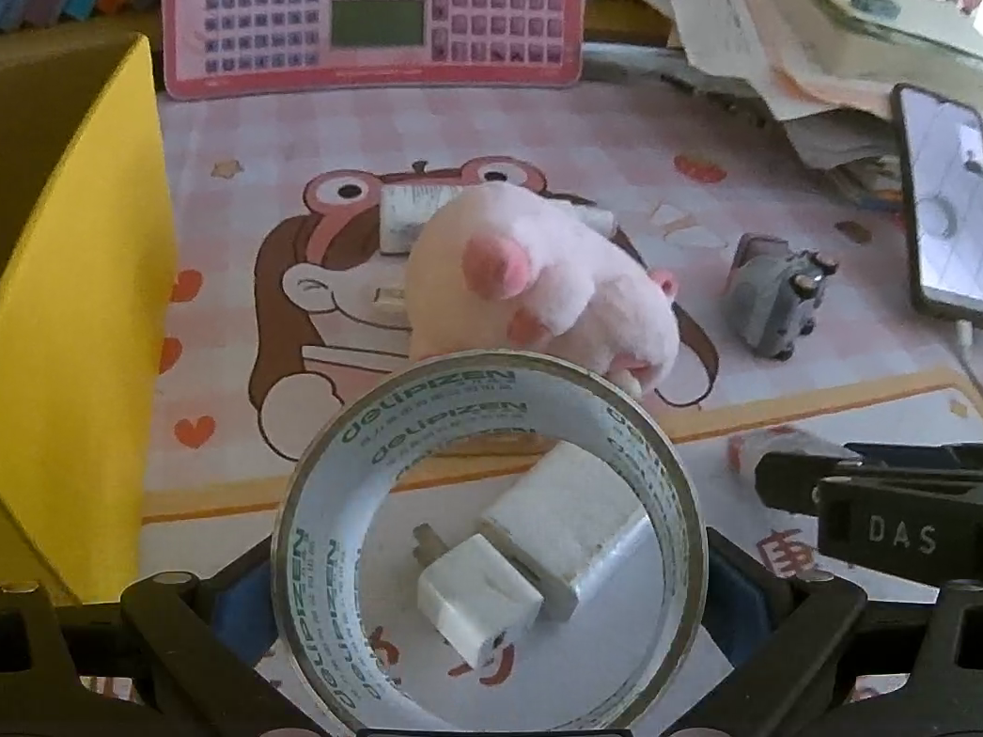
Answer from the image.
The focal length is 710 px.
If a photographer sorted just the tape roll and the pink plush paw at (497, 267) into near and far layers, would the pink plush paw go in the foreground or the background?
the background
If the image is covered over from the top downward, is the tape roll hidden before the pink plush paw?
no
